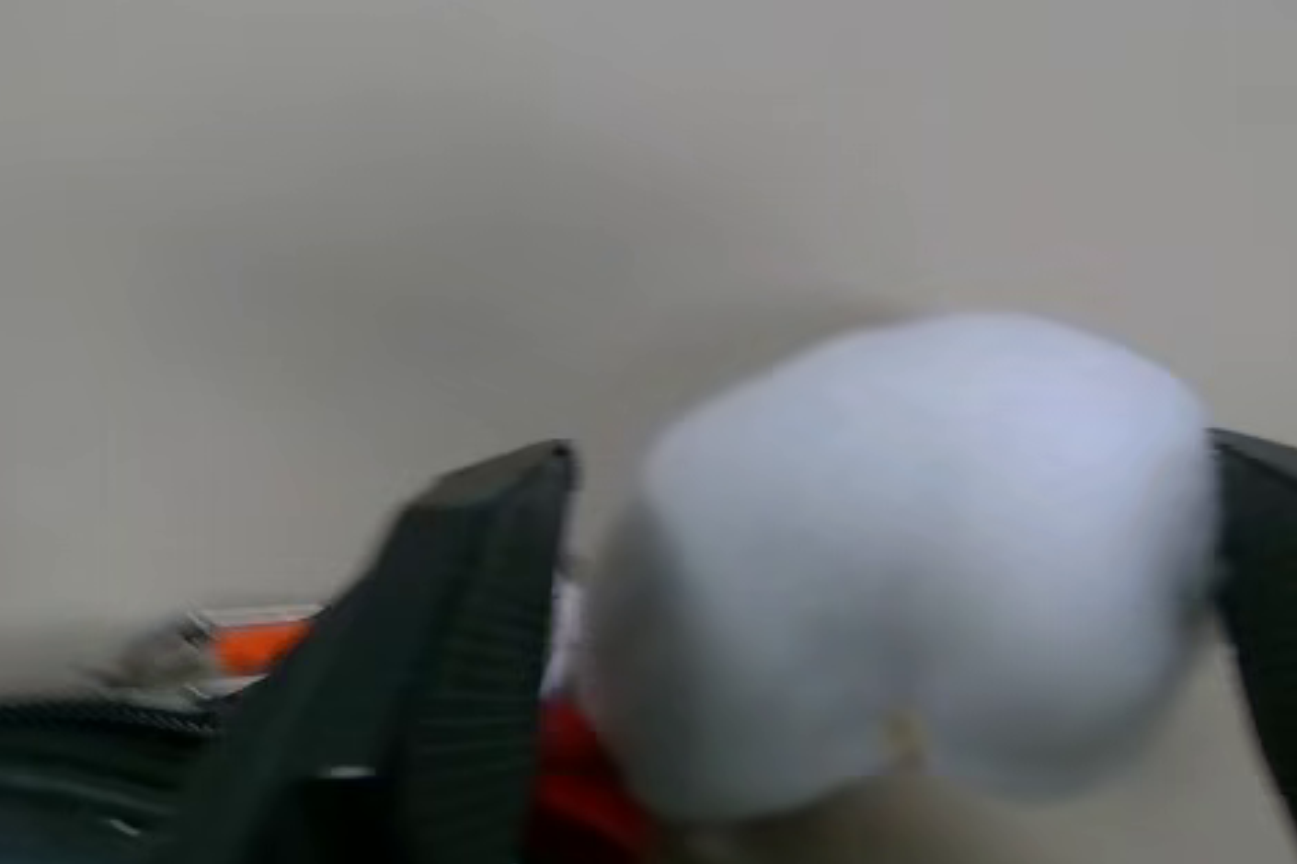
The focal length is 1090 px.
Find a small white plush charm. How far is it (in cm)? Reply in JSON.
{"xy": [923, 545], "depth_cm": 8.6}
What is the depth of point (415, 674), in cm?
6.5
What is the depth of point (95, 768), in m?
0.11
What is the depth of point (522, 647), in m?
0.08
